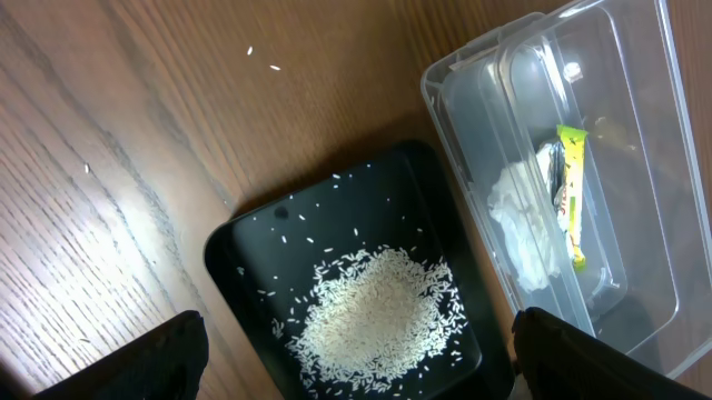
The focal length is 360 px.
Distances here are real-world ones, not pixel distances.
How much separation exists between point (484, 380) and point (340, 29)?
0.358 meters

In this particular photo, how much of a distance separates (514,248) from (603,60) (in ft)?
0.579

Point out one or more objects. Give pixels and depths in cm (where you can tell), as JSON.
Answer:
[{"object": "black tray", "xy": [317, 233], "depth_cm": 30.5}, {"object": "clear tub", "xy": [623, 167]}]

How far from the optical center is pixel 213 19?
0.262 m

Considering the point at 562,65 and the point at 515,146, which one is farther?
the point at 562,65

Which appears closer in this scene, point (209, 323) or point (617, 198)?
point (209, 323)

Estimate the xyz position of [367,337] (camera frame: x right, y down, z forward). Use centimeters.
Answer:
(0.9, 12.6, 33.3)

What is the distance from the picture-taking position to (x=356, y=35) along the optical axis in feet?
0.960

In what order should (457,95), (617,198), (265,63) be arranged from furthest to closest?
(617,198), (457,95), (265,63)

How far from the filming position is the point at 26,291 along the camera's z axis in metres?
0.256

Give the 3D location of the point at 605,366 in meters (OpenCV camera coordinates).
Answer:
(0.043, 0.029, 0.063)

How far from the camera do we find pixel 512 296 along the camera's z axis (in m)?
0.371

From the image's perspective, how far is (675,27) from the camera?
38.2cm

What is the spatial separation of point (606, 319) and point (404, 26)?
37.7 cm

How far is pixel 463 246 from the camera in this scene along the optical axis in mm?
341

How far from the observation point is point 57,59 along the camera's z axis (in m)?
0.240

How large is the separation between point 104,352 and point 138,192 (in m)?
0.129

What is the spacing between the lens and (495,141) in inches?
11.46
